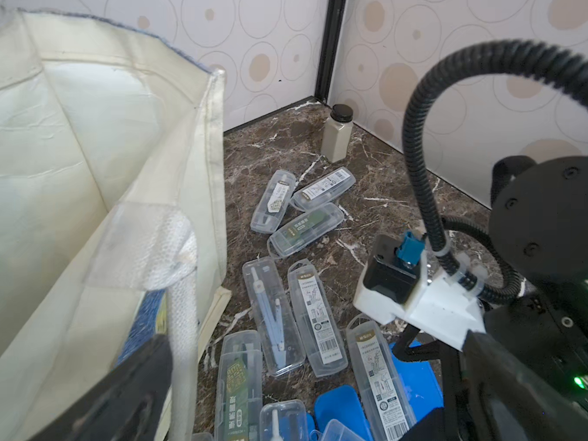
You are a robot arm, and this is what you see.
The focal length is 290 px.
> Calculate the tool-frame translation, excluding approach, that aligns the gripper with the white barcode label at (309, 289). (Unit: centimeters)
0.9 cm to the left; 20.5 cm down
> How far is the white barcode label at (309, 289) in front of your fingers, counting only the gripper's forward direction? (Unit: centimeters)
22.7 cm
